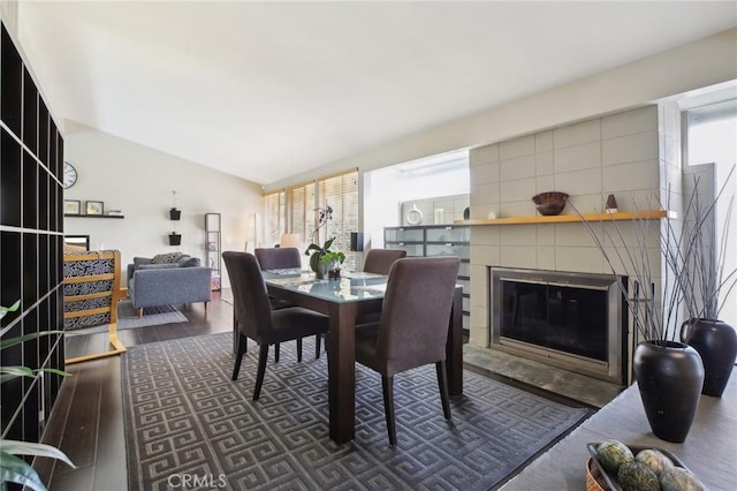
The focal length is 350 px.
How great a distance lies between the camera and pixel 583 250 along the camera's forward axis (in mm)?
2812

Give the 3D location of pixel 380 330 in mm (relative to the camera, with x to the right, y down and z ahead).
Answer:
(65, 452, 1886)

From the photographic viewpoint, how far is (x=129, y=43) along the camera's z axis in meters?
3.50

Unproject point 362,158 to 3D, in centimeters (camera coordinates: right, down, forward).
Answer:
(-9, -123, 501)

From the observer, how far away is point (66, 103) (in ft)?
18.1

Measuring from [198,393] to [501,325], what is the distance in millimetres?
2683

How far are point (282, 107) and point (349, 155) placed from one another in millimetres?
1315

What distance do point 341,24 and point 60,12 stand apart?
281 centimetres

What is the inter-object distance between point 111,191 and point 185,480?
22.9 feet

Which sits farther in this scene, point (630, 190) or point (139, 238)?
point (139, 238)

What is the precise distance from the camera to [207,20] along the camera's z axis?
284cm

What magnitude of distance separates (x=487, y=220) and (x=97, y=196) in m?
7.13

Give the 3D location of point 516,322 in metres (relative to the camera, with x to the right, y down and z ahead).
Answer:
(1.41, 0.73, 3.36)

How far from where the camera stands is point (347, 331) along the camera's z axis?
1921mm

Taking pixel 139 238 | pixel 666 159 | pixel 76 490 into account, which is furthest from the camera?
pixel 139 238

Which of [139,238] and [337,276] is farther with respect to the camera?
[139,238]

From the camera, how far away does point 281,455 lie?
1760 mm

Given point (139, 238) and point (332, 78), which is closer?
point (332, 78)

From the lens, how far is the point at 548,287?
10.2ft

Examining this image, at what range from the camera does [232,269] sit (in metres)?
2.46

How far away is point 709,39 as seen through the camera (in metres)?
2.14

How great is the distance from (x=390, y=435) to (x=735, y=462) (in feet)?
4.29

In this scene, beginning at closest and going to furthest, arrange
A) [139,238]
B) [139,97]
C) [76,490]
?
1. [76,490]
2. [139,97]
3. [139,238]
